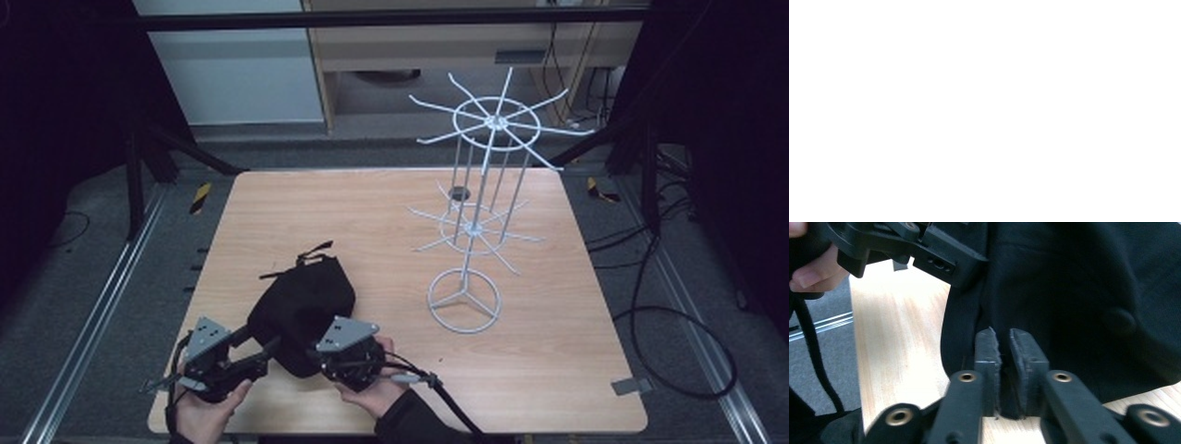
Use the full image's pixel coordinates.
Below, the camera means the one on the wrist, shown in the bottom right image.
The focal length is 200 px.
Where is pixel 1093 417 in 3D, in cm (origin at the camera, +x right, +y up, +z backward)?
(2.9, -2.2, -5.2)

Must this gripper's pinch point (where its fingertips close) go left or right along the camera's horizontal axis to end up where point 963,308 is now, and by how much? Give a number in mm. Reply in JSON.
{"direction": "left", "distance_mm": 21}

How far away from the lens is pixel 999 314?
10.0cm

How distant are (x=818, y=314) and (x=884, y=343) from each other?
125.6cm

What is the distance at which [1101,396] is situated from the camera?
0.467 ft

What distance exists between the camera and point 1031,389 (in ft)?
0.249

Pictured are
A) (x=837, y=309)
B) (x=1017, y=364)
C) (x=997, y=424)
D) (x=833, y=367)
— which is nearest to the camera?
(x=1017, y=364)

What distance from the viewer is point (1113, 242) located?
8.1 cm

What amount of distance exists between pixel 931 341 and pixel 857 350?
7.5cm

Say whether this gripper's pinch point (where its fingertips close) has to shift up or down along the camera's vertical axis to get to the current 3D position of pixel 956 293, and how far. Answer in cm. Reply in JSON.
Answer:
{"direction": "up", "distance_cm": 3.1}

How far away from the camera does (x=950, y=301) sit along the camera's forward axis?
118mm

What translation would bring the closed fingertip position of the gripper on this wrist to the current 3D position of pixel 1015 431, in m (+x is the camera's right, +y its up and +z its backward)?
(0.015, -0.066, -0.040)

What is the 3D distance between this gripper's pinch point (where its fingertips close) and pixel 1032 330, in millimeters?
21

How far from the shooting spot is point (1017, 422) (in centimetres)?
15.6

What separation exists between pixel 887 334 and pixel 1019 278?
17.3 cm

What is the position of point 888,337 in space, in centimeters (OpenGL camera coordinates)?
(-10.2, -0.5, -21.2)

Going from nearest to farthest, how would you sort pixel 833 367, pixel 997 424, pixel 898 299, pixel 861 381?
pixel 997 424 < pixel 861 381 < pixel 898 299 < pixel 833 367

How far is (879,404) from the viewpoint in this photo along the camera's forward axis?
0.167m

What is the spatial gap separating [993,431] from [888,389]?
97 mm

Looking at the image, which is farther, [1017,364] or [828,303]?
[828,303]

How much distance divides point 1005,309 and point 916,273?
0.230 m

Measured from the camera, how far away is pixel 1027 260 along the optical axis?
0.300 ft

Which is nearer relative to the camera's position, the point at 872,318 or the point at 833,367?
the point at 872,318

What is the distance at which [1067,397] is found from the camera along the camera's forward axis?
0.197 feet

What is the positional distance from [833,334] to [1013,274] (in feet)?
4.089

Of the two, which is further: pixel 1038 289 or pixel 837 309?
pixel 837 309

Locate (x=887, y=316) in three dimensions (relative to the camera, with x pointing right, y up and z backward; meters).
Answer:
(-0.112, 0.019, -0.232)
